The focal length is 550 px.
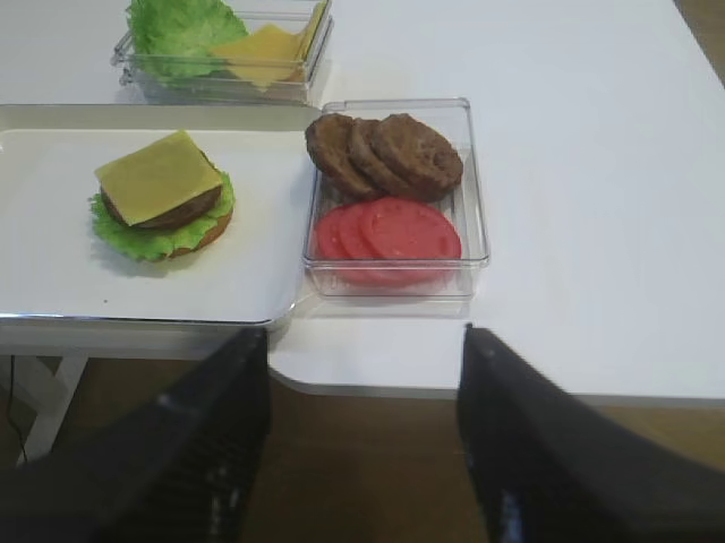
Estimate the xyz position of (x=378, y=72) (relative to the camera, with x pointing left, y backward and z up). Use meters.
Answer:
(-0.015, -0.619, 0.203)

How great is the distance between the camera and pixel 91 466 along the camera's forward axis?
64 mm

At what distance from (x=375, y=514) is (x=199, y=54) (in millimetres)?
869

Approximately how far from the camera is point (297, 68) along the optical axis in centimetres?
53.7

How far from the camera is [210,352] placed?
410mm

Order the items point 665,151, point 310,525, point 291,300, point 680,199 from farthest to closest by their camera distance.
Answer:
point 310,525 → point 665,151 → point 680,199 → point 291,300

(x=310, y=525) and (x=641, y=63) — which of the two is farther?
(x=310, y=525)

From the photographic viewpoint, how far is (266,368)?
0.118m

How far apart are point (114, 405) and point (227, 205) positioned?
0.950 metres

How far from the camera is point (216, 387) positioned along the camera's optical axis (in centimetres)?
8.9

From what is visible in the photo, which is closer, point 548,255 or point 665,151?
point 548,255

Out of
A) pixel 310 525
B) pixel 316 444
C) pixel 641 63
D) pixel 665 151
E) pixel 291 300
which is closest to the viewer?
pixel 291 300

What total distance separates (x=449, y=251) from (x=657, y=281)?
15.9 cm

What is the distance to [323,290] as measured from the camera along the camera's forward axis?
0.423 meters

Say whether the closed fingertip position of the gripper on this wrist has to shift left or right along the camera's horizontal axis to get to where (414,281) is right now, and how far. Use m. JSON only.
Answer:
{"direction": "right", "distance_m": 0.036}

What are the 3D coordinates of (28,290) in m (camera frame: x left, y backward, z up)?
(0.267, -0.443, -0.028)

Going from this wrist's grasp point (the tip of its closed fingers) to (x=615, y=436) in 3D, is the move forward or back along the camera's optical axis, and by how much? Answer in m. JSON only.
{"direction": "back", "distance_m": 0.048}

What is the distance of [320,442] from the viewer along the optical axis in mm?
1149

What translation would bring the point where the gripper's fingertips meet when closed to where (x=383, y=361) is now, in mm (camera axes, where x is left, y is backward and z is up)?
(-13, -269, -51)

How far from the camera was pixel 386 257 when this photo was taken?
40.6 centimetres

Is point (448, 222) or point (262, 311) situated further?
point (448, 222)

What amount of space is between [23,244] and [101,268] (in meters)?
0.081

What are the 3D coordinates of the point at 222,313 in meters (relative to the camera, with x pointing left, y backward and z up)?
(0.108, -0.419, -0.045)

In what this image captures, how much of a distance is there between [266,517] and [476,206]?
867 millimetres

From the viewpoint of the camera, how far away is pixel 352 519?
105.2 cm

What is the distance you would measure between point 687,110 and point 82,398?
1260 mm

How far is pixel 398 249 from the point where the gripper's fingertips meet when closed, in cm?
29.7
